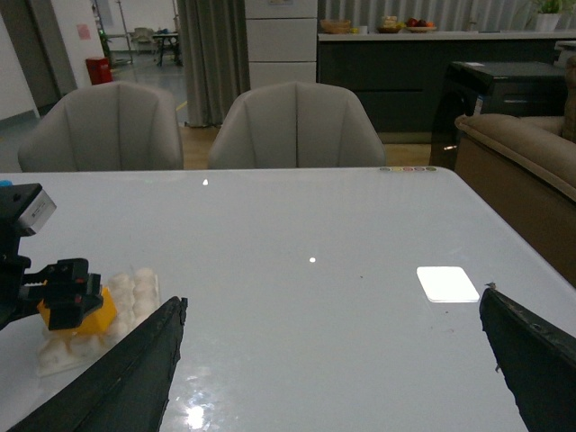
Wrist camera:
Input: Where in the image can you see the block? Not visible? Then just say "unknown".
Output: <91, 315>
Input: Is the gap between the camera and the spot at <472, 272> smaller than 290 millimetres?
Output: nope
